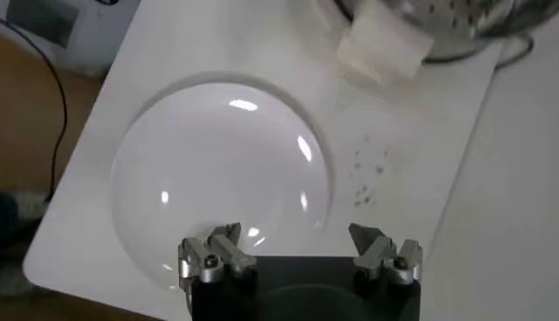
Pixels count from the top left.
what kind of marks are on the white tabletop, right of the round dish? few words Small grey specks
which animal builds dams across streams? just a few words The beaver
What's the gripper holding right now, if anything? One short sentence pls The gripper isn't holding anything.
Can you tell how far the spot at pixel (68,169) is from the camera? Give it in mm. 399
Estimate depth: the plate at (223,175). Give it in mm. 439
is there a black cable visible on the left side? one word Yes
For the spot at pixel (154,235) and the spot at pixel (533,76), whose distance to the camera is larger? spot at pixel (533,76)
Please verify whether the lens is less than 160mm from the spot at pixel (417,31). No.
